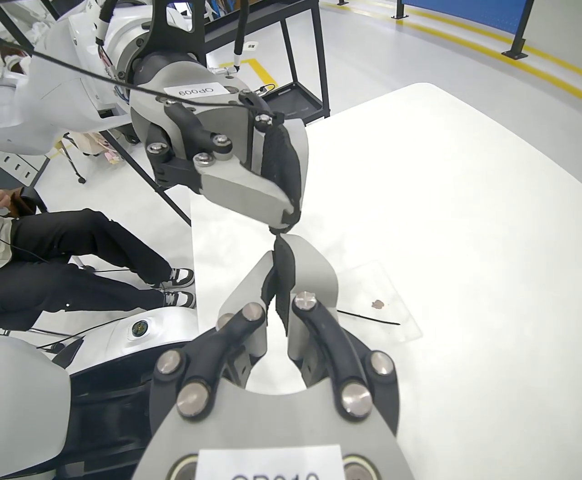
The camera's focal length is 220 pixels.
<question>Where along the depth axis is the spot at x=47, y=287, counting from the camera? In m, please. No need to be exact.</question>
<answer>0.53 m</answer>
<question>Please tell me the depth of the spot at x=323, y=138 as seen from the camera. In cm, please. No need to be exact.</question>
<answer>45 cm</answer>
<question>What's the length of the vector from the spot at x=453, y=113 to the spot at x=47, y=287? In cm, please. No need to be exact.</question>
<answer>102 cm</answer>
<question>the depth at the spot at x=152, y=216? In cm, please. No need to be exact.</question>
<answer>123 cm</answer>
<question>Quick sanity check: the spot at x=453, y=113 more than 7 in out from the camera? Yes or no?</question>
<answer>Yes</answer>
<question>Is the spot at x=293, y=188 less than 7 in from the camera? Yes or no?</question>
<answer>Yes</answer>
